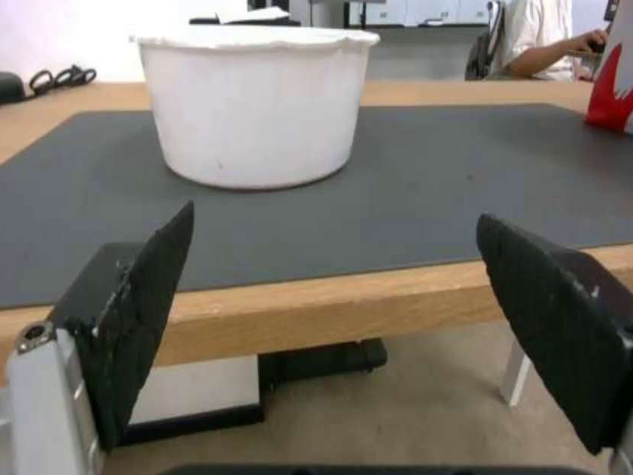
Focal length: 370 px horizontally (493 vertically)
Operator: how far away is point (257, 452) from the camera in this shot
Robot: 105.3 cm or so.
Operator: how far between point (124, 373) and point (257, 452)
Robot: Estimated: 106.5 cm.
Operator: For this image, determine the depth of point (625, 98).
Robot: About 50.1 cm.
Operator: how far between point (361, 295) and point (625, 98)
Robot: About 51.3 cm, straight-line.
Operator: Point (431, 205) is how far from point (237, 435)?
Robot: Close to 95.9 cm.
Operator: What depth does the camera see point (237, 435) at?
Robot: Maybe 109.0 cm.
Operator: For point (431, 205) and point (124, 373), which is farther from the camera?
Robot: Point (431, 205) is deeper.
